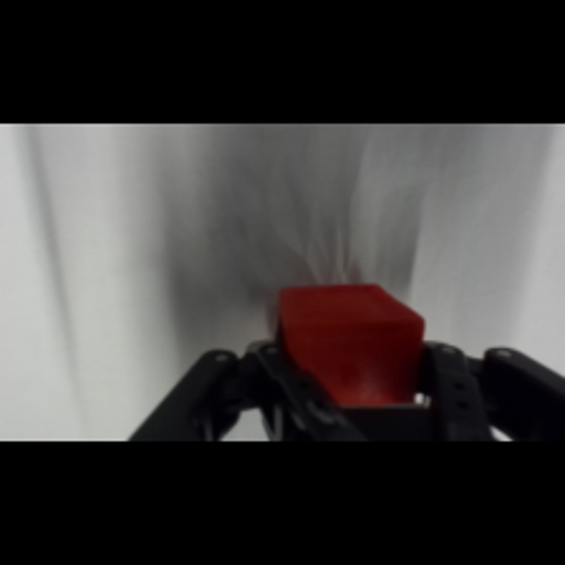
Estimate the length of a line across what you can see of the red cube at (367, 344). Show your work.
Physical size ≈ 5.5 cm
Endpoints: (281, 344), (422, 344)
Size in pixels = 422 − 281 = 141 px
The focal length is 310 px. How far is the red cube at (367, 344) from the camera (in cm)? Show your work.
Depth = focal length × physical size / size in pixels = 310 × 5.5 / 141 = 12.1 cm
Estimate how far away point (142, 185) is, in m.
0.16
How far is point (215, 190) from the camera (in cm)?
16.7
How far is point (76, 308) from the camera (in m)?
0.18
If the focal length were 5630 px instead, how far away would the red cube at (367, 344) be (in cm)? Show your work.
Depth = focal length × physical size / size in pixels = 5630 × 5.5 / 141 = 219.6 cm
